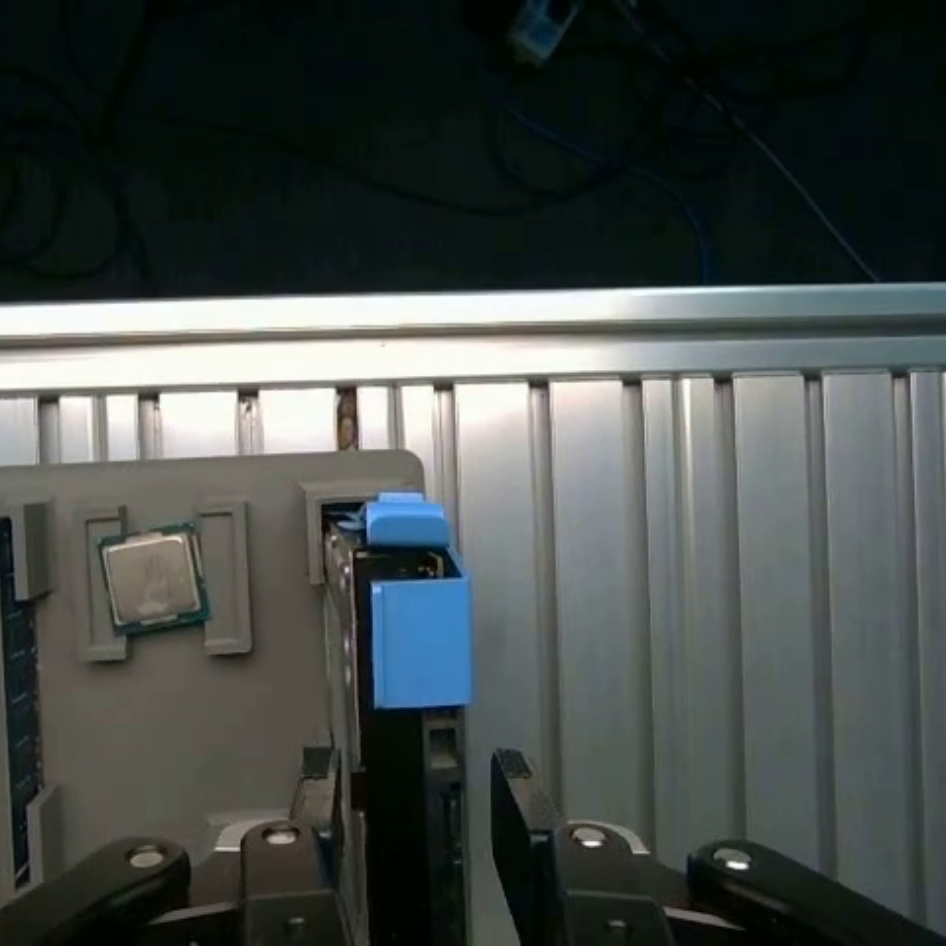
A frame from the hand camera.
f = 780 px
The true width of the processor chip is 3.5 centimetres.
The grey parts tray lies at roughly 30.8 centimetres from the camera.
